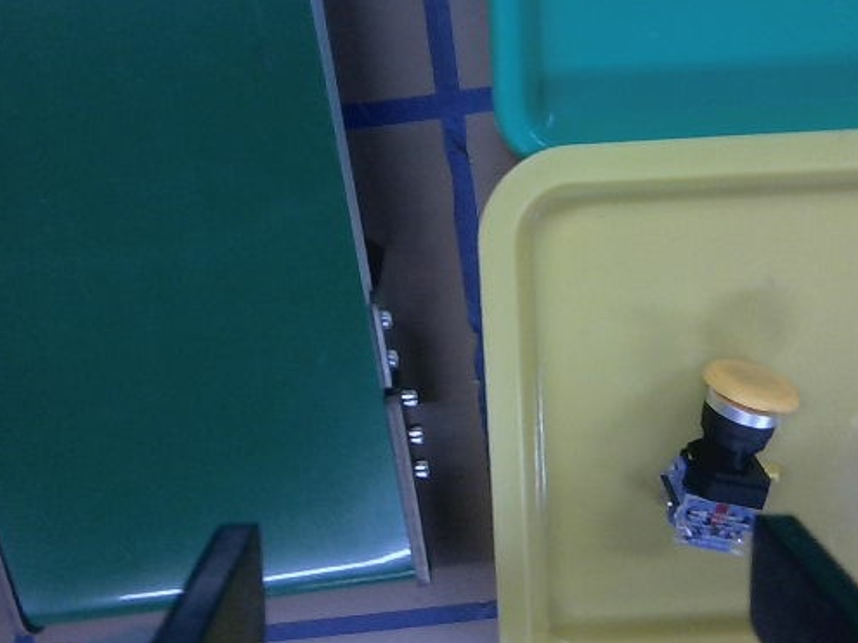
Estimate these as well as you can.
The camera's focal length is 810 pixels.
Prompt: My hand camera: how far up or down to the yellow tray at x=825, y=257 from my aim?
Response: 0.034 m up.

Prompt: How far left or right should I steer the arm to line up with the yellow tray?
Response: 0.148 m to the right.

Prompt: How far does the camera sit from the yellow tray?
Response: 0.338 m.

